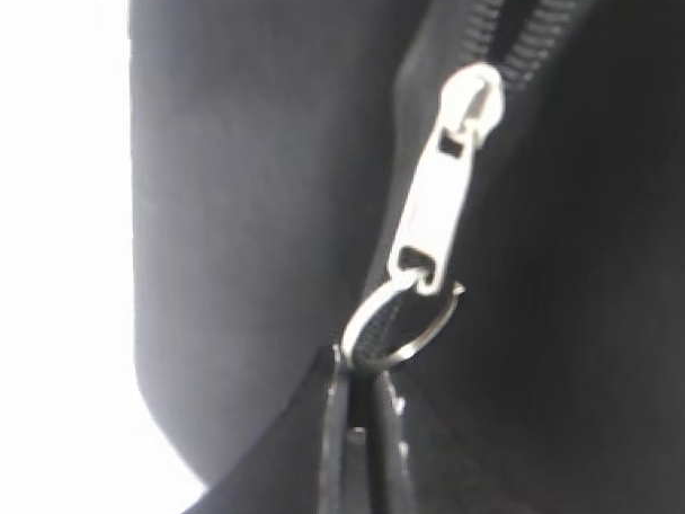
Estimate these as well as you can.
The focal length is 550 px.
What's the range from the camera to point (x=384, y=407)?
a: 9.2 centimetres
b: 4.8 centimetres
a: 9.2 centimetres
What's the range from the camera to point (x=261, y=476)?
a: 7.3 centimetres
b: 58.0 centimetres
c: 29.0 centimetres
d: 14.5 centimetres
a: 7.3 centimetres
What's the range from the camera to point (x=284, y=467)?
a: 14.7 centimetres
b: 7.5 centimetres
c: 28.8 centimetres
b: 7.5 centimetres
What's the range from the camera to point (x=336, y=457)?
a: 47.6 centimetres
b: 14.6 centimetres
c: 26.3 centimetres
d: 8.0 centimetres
d: 8.0 centimetres
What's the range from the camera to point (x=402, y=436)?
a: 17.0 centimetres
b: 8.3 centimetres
b: 8.3 centimetres
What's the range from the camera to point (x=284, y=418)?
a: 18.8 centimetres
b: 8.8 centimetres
b: 8.8 centimetres
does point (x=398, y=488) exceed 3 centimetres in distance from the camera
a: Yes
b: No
a: Yes
